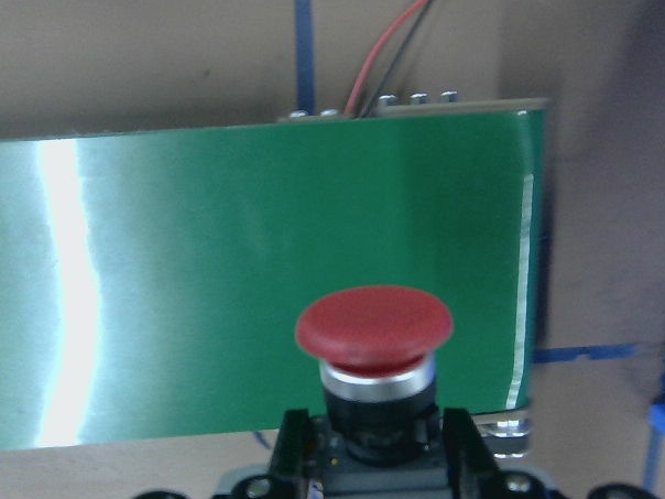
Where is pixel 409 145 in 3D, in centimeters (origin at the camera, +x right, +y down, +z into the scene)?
(3.8, -5.1, 25.3)

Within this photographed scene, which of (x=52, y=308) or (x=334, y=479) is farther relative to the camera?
(x=52, y=308)

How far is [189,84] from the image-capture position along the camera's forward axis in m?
0.31

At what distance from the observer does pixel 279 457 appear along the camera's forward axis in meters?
0.12

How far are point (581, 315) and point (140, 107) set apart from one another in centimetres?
31.5

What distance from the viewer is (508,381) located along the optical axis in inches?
11.18

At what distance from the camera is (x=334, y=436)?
137 mm

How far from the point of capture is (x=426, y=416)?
0.13 m

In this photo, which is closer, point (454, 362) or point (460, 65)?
point (454, 362)

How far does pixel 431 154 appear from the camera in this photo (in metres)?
0.26

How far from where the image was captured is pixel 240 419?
0.907 ft

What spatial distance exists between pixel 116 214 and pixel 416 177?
0.493 feet

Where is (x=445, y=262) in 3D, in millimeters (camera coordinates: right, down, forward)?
(59, 7, 267)

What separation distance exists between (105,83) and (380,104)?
0.16 meters

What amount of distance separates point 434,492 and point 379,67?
0.26 m

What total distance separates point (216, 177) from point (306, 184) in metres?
0.04

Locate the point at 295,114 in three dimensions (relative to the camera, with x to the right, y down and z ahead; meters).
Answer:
(-0.022, -0.082, 0.311)

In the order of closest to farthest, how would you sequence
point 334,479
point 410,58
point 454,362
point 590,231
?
point 334,479 → point 454,362 → point 410,58 → point 590,231

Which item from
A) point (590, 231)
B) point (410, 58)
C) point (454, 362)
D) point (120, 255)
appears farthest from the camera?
point (590, 231)

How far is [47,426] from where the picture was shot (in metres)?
0.27

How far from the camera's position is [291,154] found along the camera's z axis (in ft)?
0.82

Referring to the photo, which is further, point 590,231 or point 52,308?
point 590,231

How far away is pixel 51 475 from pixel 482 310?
1.033 feet
